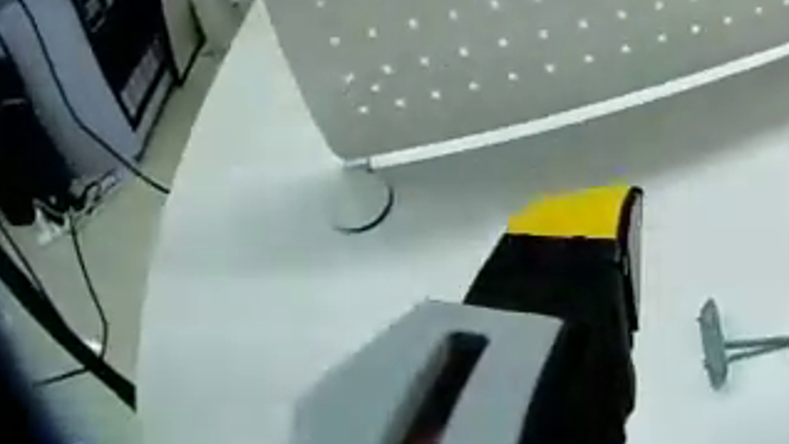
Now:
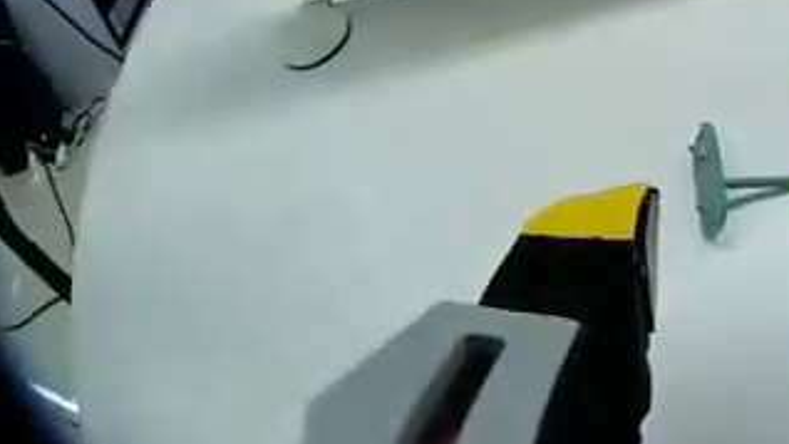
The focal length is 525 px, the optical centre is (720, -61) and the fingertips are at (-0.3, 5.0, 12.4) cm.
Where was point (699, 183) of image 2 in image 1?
[705, 345]
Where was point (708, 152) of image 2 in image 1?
[711, 322]
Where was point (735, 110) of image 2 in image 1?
[737, 282]
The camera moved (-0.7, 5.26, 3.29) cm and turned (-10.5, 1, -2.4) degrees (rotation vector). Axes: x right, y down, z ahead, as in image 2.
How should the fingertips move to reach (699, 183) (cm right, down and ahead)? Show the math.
In image 1: (705, 345)
Lens distortion: too large to triangulate
Depth: about 16.8 cm
Right of the camera: about -0.7 cm
Down from the camera: about 8.4 cm
Offset = (right, down, depth) - fingertips = (-0.7, 8.4, 16.8) - (-0.3, 5.0, 12.4) = (-0.4, 3.4, 4.4) cm
Between the fingers? no
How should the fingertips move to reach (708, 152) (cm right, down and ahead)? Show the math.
In image 1: (711, 322)
Lens distortion: too large to triangulate
Depth: about 17.6 cm
Right of the camera: about -0.4 cm
Down from the camera: about 7.6 cm
Offset = (right, down, depth) - fingertips = (-0.4, 7.6, 17.6) - (-0.3, 5.0, 12.4) = (-0.1, 2.6, 5.2) cm
Between the fingers? no
